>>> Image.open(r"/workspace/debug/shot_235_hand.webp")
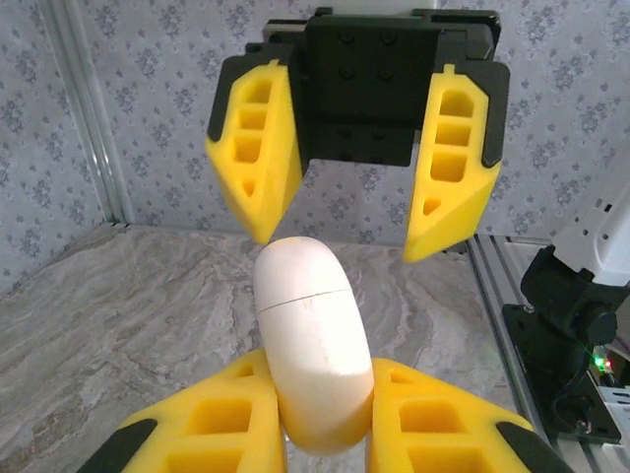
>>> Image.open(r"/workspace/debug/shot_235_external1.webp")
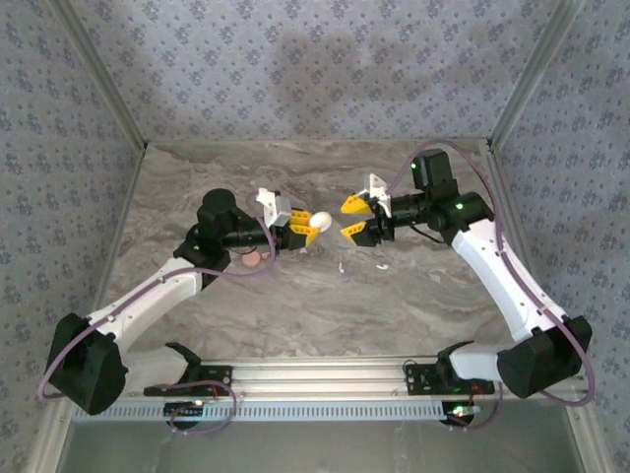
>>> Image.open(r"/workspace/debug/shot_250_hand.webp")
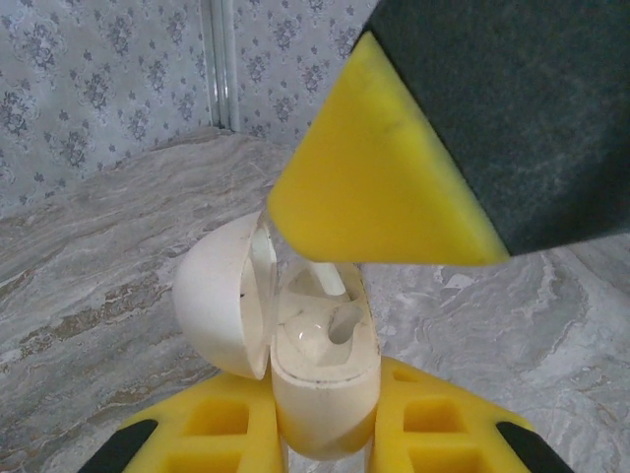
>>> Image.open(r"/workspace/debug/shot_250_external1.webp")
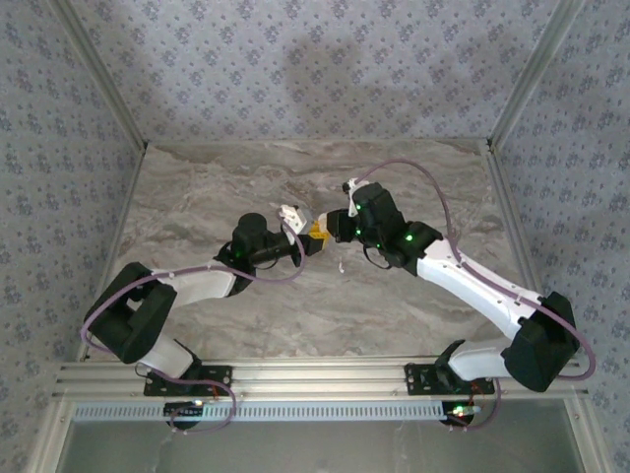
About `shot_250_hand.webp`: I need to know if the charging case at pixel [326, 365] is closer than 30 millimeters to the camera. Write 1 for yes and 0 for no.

0

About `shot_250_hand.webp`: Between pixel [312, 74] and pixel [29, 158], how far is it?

447 millimeters

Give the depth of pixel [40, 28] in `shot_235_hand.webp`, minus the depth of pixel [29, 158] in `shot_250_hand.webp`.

149 millimeters

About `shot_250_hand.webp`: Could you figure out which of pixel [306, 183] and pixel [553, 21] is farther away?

Pixel [306, 183]

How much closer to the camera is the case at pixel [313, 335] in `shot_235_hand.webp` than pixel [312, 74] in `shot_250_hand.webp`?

610 millimeters

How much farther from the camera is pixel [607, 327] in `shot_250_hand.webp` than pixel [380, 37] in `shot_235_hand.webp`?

213 millimeters

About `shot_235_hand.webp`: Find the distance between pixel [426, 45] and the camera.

146 millimeters

